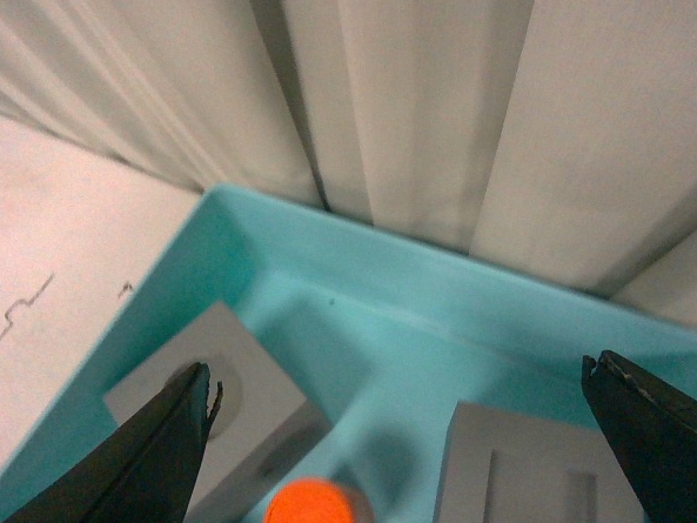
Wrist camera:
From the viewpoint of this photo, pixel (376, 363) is 34.2 cm away.
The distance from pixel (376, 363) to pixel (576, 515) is 15.7 cm.
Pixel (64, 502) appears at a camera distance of 6.3 cm.
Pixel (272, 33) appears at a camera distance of 23.3 cm.
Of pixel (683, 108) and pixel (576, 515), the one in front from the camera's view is pixel (683, 108).
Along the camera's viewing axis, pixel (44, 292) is 42.1 cm out.
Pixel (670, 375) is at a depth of 24.9 cm.
